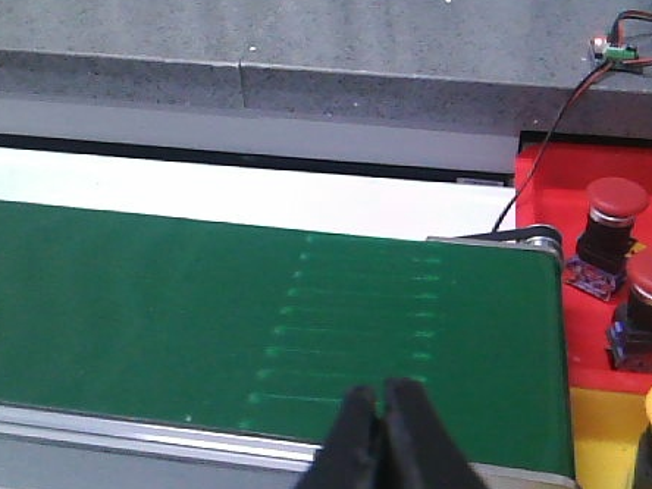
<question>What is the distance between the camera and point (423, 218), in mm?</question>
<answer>Looks like 555 millimetres.</answer>
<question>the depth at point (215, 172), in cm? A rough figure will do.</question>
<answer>That's 62 centimetres.</answer>
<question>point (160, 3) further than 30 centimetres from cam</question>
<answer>yep</answer>
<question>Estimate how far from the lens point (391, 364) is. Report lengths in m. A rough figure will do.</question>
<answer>Somewhere near 0.35 metres.</answer>
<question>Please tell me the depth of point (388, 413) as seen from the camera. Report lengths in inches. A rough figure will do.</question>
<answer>Around 4 inches.</answer>
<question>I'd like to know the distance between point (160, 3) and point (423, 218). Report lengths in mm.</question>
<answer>I'd say 312 millimetres.</answer>
